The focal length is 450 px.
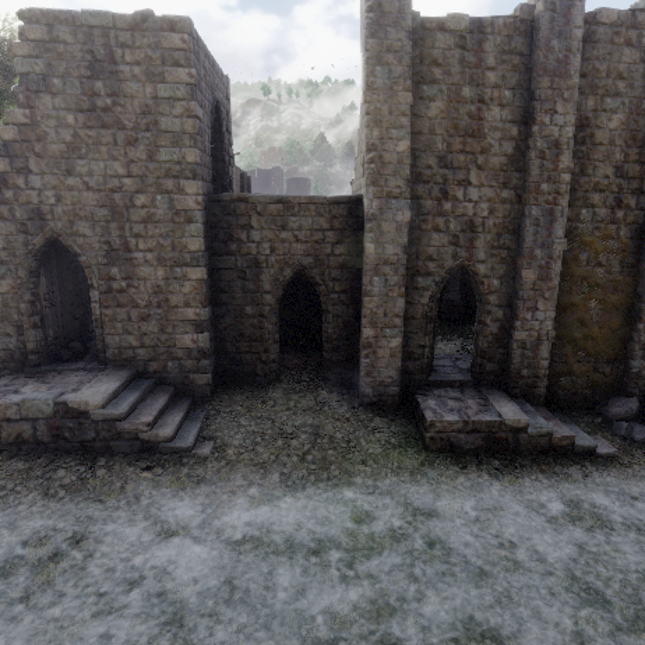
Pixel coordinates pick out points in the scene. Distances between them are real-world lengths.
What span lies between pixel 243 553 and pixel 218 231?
919cm

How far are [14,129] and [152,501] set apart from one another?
1038 centimetres

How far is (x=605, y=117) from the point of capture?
501 inches

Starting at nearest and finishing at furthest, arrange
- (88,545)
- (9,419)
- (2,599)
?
(2,599), (88,545), (9,419)

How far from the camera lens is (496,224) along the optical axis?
13.6m

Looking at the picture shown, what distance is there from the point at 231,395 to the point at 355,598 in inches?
301

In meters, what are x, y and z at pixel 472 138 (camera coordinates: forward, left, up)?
(12.97, -4.58, 5.59)

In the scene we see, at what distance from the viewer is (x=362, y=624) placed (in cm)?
850

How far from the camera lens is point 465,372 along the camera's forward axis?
52.5 ft

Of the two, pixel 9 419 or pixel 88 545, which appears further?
pixel 9 419

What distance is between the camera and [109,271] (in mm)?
13612

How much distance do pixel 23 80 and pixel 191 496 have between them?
38.1ft

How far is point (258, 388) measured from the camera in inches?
607

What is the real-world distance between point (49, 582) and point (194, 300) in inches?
291

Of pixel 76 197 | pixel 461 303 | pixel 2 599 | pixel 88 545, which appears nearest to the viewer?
pixel 2 599

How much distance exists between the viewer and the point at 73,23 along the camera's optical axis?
39.4 feet

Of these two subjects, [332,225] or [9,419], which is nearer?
[9,419]

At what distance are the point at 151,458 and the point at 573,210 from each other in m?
14.4

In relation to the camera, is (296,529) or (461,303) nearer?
(296,529)

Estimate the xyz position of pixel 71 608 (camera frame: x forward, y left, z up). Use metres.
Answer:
(8.81, 4.48, -5.14)

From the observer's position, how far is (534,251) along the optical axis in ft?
43.9

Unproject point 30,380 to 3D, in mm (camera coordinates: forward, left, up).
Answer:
(13506, 8123, -1587)

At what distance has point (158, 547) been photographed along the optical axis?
9978 millimetres
